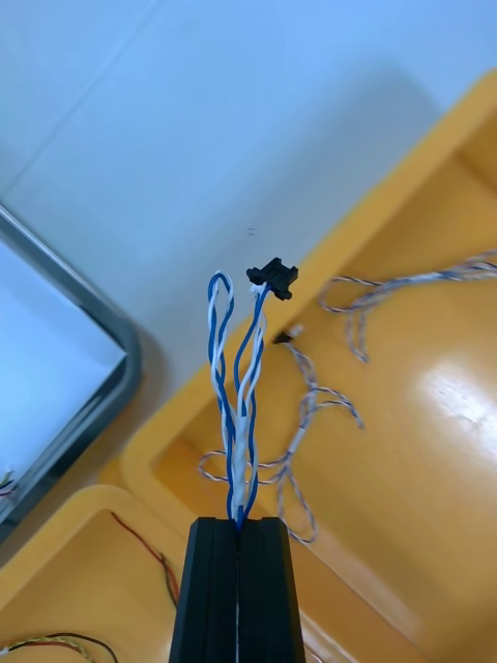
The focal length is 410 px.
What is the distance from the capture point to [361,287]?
0.275 meters

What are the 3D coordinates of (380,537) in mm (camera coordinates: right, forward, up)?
(103, 297, -151)

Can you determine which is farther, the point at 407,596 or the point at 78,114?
the point at 407,596

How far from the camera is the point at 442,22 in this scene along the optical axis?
10.20 inches

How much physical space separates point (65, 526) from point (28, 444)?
85 millimetres

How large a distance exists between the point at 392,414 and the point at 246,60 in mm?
256

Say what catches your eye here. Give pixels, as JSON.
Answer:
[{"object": "blue-and-white cable", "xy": [240, 394]}]

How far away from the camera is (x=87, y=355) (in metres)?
0.281

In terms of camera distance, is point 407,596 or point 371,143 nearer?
point 371,143

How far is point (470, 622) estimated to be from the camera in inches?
12.01

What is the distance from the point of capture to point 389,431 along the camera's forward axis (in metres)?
0.287

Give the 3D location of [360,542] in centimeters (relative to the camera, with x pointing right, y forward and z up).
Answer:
(8.9, 29.7, -15.5)

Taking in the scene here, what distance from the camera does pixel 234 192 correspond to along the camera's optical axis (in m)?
0.271

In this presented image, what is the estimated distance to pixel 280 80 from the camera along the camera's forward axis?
0.263 meters

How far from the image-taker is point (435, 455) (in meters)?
0.289

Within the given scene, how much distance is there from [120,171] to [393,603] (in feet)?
1.208

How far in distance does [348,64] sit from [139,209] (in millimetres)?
165
